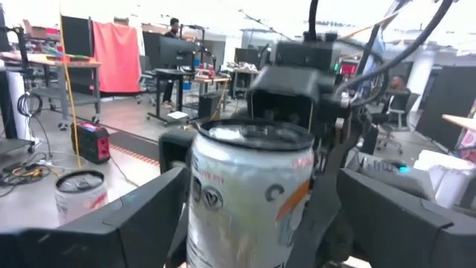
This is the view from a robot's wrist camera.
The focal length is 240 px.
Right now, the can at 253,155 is 21 millimetres from the gripper tips.
